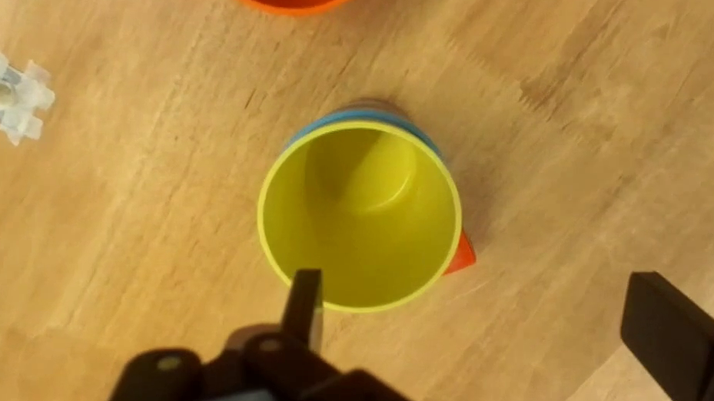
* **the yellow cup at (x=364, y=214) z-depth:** 316 millimetres
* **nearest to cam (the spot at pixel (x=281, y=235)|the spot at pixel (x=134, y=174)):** the spot at pixel (x=281, y=235)
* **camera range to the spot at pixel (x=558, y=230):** 323 millimetres
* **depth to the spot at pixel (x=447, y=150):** 311 millimetres
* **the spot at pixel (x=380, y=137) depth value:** 309 millimetres
